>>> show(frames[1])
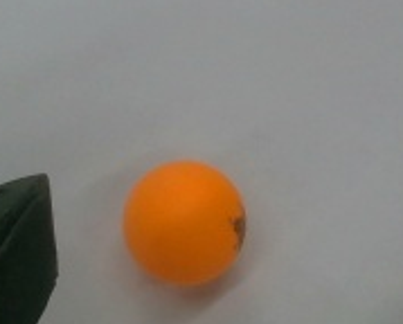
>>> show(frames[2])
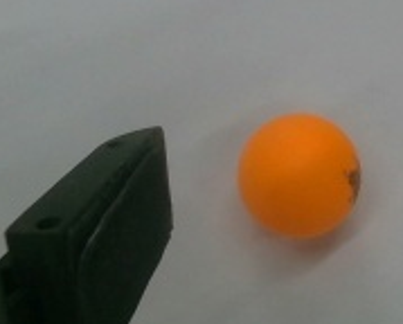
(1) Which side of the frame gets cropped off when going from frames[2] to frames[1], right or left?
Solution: left
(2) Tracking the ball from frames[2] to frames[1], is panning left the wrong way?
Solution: no
